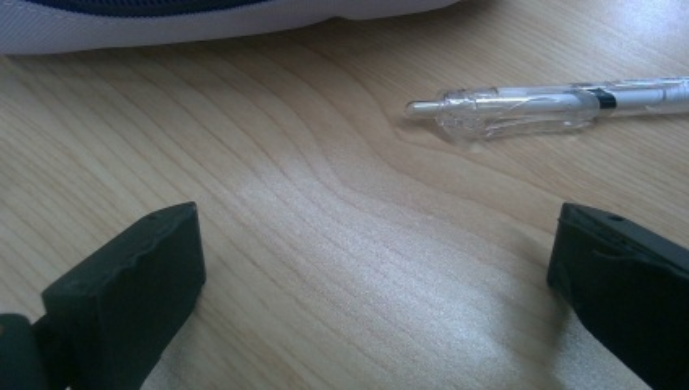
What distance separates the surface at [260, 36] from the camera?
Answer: 0.137 m
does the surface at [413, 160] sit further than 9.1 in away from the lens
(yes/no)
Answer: no
